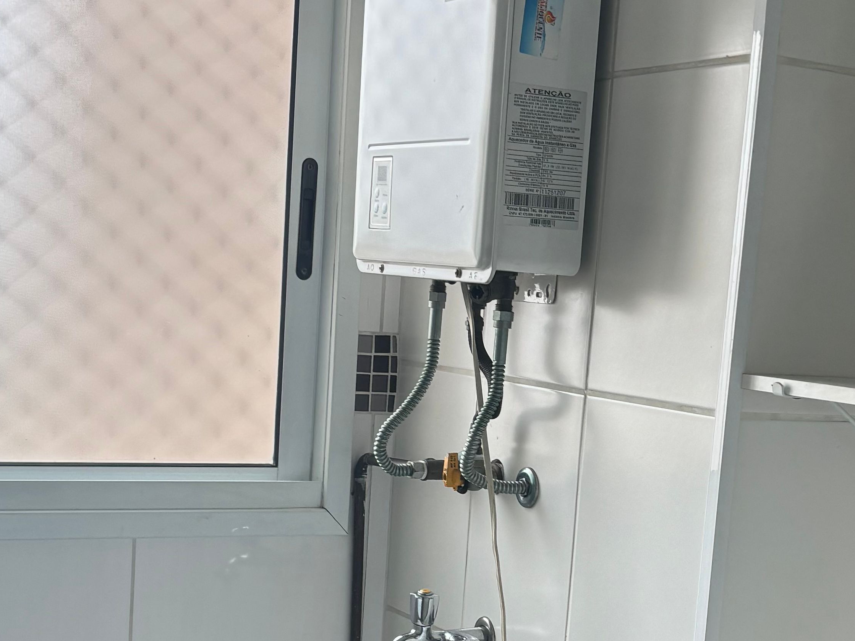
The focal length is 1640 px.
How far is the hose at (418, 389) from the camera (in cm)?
198.9
